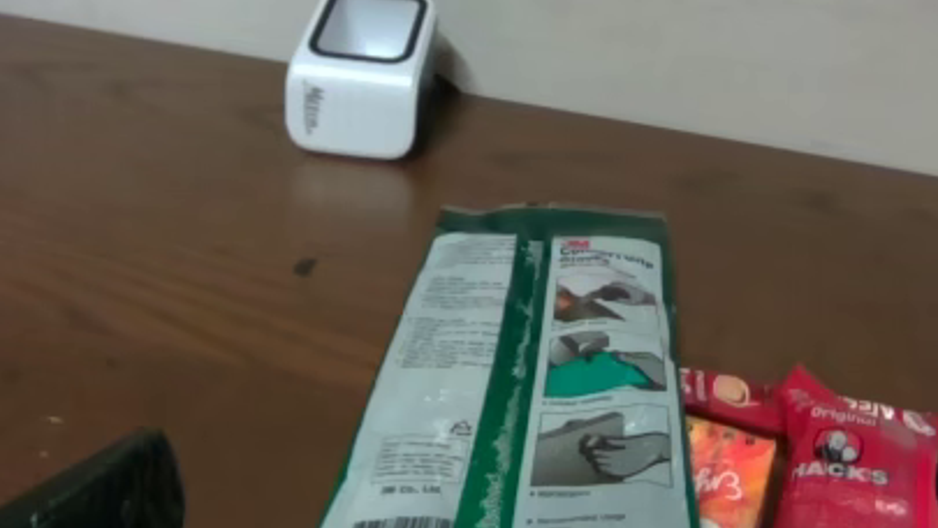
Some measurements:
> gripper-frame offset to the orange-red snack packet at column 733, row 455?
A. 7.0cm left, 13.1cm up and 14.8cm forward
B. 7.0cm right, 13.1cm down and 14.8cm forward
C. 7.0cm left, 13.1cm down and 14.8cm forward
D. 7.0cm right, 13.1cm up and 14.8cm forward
B
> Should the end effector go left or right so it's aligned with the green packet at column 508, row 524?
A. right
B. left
B
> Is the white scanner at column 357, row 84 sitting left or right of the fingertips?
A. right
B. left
B
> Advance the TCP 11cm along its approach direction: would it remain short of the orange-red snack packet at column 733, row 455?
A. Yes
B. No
A
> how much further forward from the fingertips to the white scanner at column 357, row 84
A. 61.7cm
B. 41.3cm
B
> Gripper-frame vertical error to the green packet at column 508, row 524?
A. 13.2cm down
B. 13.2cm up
A
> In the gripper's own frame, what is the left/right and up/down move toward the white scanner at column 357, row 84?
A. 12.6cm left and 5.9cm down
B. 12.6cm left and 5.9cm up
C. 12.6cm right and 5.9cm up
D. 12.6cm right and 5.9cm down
A
